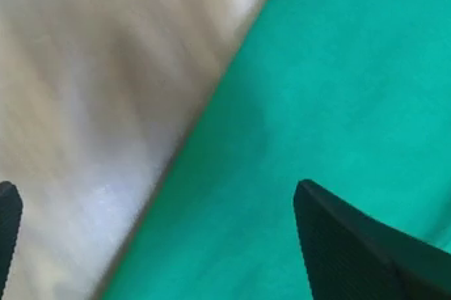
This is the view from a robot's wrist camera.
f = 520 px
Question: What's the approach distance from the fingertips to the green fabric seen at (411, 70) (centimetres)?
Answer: 4.1

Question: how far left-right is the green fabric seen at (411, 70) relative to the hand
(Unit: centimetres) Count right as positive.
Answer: 8.3

